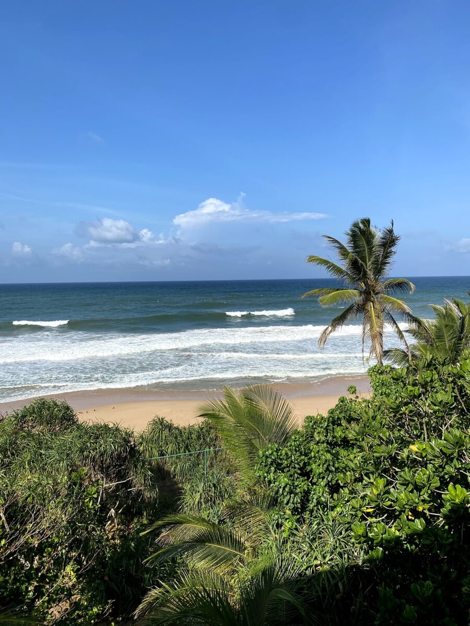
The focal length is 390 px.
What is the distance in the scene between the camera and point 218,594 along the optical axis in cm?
335

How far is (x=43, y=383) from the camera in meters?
18.5

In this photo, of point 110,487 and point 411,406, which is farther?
point 110,487

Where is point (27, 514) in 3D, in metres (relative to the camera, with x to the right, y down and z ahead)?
(-2.51, 2.44, 4.75)

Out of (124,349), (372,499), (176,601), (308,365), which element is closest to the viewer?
(372,499)

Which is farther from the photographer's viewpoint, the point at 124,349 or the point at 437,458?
the point at 124,349

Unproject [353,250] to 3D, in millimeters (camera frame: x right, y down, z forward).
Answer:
(4012, -2125, 13250)

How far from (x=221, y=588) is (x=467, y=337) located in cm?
943

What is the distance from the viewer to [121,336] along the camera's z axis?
3219 cm

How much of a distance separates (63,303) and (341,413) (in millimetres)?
58067

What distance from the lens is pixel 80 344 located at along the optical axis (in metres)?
28.2

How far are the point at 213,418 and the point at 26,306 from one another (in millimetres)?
54711

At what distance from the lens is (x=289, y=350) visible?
26766 millimetres

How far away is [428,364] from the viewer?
584 centimetres

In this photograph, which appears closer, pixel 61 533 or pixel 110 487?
pixel 61 533

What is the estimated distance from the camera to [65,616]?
14.4ft

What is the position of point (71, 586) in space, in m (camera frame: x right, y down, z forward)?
(-2.00, 3.34, 4.79)

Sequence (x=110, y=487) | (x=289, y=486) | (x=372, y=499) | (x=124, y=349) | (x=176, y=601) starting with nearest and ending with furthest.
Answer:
(x=372, y=499) < (x=176, y=601) < (x=289, y=486) < (x=110, y=487) < (x=124, y=349)

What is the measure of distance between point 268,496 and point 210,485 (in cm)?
202

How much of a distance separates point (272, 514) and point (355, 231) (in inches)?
397

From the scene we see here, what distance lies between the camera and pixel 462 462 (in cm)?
359

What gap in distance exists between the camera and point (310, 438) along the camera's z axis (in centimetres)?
626

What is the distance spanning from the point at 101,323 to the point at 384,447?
38066mm
